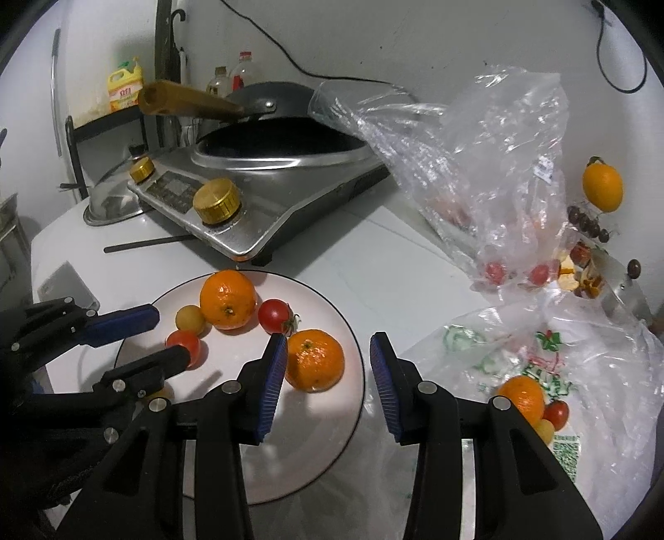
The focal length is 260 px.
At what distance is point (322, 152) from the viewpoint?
0.906 feet

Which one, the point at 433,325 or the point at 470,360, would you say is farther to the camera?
the point at 433,325

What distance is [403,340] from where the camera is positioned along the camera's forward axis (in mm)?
202

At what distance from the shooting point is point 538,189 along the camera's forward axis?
20.8 cm

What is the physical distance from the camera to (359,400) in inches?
5.25

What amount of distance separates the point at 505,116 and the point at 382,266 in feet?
0.706

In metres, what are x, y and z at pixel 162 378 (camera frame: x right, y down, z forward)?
(-0.084, 0.055, 0.102)

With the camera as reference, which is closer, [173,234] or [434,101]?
[173,234]

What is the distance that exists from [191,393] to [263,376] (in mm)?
107

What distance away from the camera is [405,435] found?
64mm

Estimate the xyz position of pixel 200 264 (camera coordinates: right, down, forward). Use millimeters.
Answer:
(-142, -8, 259)

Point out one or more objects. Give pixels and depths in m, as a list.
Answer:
- white plate (324, 449): 0.117 m

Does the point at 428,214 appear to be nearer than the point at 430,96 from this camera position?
Yes

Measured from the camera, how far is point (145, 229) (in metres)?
0.309

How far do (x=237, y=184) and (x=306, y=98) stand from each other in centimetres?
24.0

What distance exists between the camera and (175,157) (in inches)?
12.36

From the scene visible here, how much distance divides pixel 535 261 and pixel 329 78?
563 mm

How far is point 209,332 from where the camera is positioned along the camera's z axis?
0.613 feet
